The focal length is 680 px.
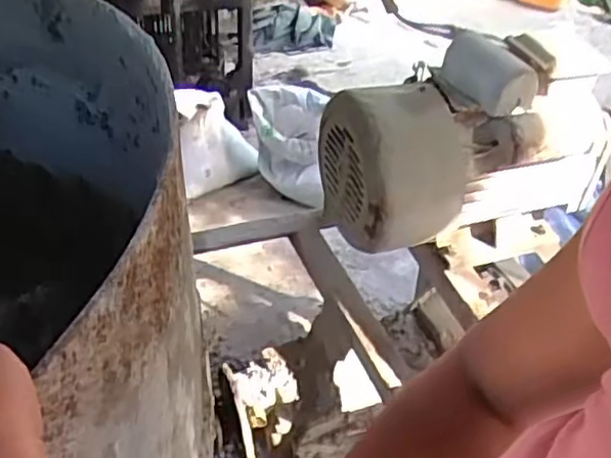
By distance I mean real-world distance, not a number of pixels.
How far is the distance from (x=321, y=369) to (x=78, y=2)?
715 mm

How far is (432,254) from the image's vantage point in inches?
42.86

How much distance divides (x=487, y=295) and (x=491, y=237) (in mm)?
110

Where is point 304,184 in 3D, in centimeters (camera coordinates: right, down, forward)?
(-0.3, -15.6, 239.3)

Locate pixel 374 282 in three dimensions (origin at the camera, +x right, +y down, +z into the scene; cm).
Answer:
(21.6, 16.9, 213.2)

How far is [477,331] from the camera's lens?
45.4 cm

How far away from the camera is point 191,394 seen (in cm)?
75.4

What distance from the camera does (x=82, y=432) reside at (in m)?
0.492

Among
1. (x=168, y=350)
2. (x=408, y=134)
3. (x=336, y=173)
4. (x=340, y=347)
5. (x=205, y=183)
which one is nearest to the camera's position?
(x=168, y=350)

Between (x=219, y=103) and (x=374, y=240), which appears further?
(x=219, y=103)

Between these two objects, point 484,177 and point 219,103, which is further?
point 219,103

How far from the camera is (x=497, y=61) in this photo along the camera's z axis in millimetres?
974

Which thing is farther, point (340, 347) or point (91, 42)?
point (340, 347)

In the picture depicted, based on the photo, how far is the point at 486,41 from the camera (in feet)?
3.385

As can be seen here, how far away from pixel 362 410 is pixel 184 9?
194.8 centimetres

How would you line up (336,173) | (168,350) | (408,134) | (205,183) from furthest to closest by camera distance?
(205,183)
(336,173)
(408,134)
(168,350)

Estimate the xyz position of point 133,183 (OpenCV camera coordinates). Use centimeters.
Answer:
(-28.0, -7.4, 112.2)

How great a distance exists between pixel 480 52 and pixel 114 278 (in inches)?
28.15

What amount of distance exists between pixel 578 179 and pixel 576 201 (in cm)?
5.2

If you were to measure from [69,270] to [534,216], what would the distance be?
0.766m

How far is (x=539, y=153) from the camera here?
96.7cm

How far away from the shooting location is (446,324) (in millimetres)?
1359

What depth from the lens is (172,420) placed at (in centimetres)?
69.7
